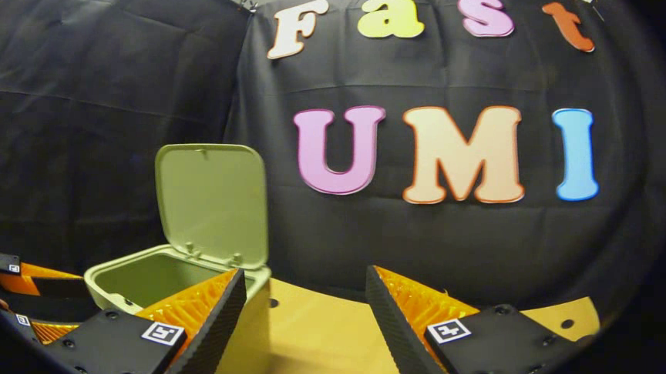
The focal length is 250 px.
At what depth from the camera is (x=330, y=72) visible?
83.0cm

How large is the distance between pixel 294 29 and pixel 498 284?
1.330 meters

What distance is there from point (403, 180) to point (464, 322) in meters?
0.660

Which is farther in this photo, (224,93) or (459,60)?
(224,93)

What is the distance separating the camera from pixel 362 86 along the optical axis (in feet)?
2.553

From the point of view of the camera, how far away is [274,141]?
0.895m

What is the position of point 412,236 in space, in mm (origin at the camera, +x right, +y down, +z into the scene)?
(230, 160, 694)

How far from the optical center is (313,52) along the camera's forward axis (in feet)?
2.832

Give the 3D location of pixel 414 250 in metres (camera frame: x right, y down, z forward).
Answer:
(0.240, 0.207, 0.690)

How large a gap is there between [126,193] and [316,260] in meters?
0.738

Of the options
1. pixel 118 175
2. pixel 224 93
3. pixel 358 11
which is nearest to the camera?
pixel 118 175

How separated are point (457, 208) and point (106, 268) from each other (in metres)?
0.762

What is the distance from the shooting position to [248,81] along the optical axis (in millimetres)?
980

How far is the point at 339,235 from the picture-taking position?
0.784 m

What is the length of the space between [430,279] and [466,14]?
1.033 m

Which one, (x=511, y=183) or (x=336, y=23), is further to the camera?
(x=336, y=23)

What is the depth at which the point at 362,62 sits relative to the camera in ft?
2.572

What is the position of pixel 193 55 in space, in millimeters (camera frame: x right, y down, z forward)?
(-573, -636, 816)

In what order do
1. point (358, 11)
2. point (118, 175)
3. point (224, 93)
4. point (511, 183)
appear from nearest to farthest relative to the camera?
point (511, 183)
point (118, 175)
point (358, 11)
point (224, 93)

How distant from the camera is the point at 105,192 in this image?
0.643 metres

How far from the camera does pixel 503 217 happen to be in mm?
585

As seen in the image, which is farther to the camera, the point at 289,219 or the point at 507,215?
the point at 289,219

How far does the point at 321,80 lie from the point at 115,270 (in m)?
0.875
